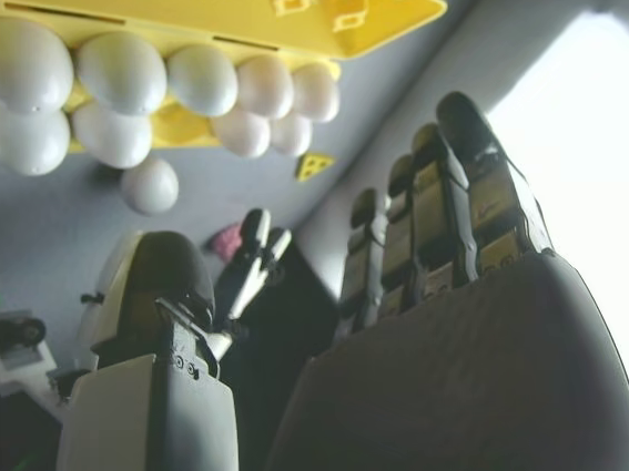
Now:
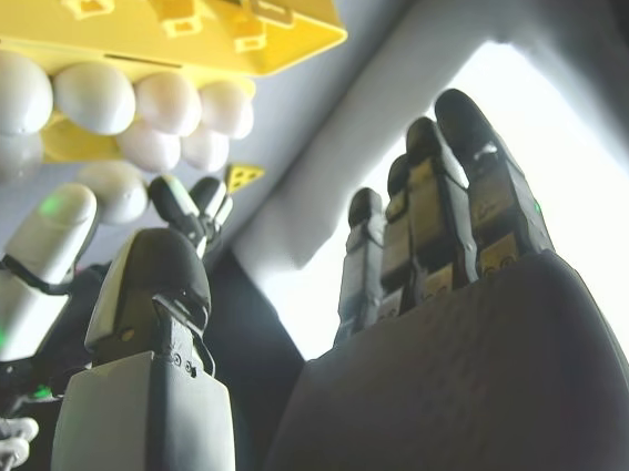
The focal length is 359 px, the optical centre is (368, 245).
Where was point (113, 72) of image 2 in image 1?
[219, 55]
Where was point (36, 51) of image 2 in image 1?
[154, 33]
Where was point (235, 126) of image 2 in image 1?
[322, 110]
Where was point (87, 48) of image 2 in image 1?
[199, 29]
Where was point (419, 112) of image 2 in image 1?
[501, 92]
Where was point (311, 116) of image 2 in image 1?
[382, 102]
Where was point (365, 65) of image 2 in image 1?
[441, 47]
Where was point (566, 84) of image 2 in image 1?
out of view
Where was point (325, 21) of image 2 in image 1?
out of view
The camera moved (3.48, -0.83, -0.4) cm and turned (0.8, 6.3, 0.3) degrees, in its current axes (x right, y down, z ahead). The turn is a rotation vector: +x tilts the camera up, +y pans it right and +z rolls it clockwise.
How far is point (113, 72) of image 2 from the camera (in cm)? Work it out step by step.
Match in image 1: (219, 55)
Lens distortion: small
With the camera's turn undone = (219, 55) rotated by (-0.8, -6.3, -0.3) degrees = (171, 52)
Disparity in x = 171 - 113 = 58 px
Pixels from centre = 171 - 368 = -197 px
Depth = (focal length × move right - pixels from centre × move ahead) / disparity = (359 × 3.48 - (-197) × (-0.4)) / 58 = (1249.32 - 78.8) / 58 = 1170.52 / 58 = 20.2 cm
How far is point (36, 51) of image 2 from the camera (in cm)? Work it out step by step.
Match in image 1: (154, 33)
Lens distortion: too large to triangulate
Depth by eye ≈ 16.8 cm
